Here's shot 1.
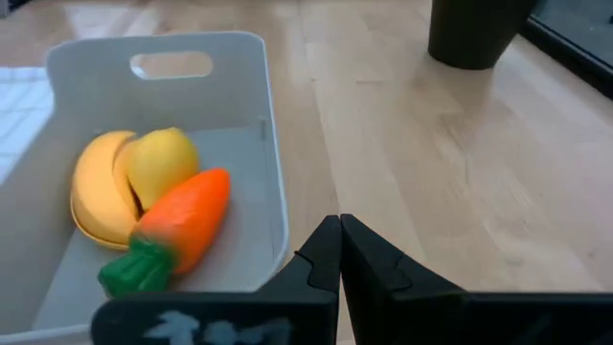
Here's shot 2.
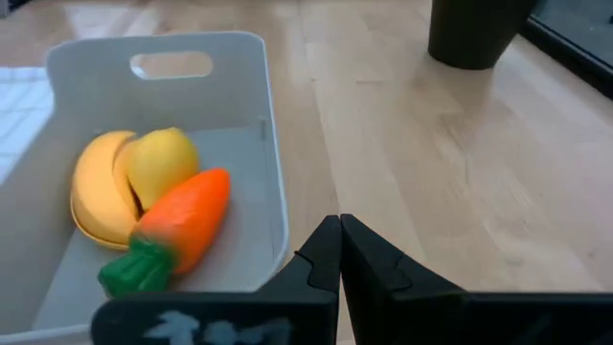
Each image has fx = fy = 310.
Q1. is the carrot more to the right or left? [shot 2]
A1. Left

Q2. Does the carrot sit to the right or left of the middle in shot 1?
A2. Left

